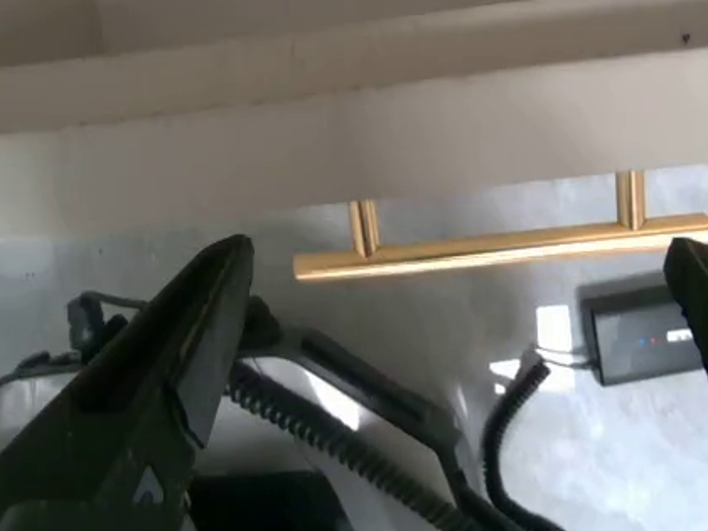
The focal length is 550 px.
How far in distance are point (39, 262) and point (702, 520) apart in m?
0.92

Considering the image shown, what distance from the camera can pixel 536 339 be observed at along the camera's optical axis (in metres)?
0.66

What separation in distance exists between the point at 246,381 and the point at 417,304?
294mm

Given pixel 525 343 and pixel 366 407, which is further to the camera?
pixel 525 343

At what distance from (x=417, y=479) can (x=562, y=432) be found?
328mm

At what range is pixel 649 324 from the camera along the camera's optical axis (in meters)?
0.61

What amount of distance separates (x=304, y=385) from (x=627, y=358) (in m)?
0.41

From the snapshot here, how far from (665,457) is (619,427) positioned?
0.08 metres

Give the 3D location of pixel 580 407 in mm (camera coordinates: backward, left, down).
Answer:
(-673, -289, 181)

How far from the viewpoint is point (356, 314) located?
684 millimetres

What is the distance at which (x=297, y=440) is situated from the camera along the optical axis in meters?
0.43

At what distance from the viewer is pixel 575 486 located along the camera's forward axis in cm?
70.7

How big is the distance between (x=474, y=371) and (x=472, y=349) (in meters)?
0.03

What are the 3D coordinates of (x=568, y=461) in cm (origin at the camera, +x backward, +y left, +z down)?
(-69.7, -28.3, 25.9)

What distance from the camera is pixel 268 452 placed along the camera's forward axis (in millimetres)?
446

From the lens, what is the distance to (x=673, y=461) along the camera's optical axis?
0.68 meters

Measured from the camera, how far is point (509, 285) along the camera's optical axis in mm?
645

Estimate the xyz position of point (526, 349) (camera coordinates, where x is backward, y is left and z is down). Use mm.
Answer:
(-663, -214, 104)

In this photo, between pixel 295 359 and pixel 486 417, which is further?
pixel 486 417

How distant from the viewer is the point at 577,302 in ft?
2.09
